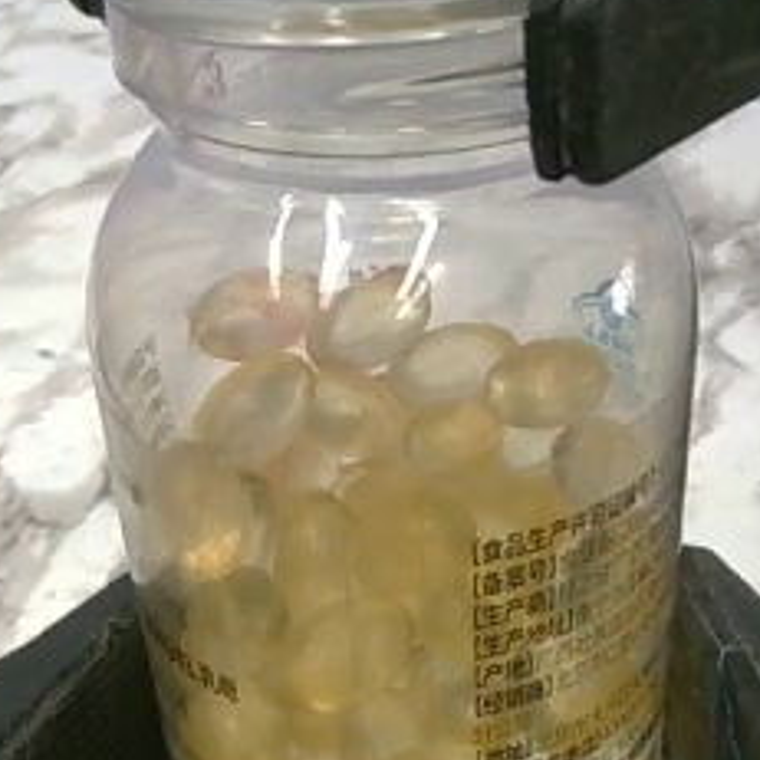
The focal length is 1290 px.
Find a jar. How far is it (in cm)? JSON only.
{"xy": [393, 356], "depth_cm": 8.8}
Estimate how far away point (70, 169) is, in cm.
67.0
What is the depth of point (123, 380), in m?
0.097
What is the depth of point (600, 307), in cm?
9.2
